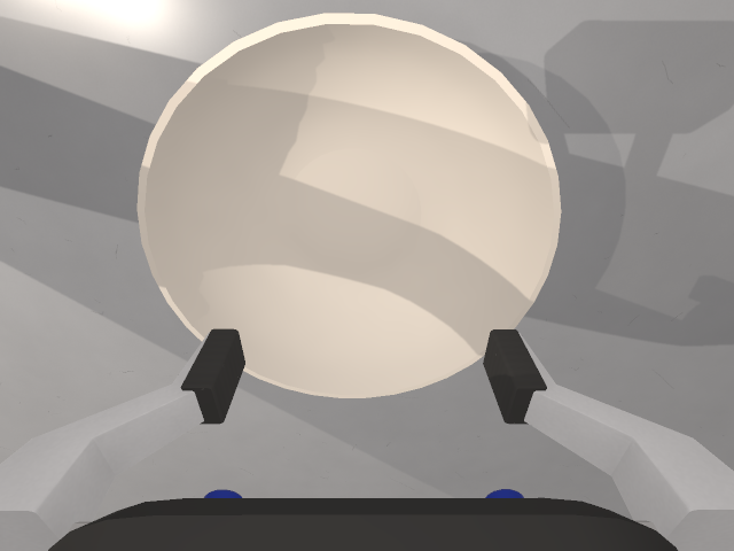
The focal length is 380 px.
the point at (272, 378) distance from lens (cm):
21.1
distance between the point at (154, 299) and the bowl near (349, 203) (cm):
14.4
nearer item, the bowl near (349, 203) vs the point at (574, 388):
bowl near (349, 203)
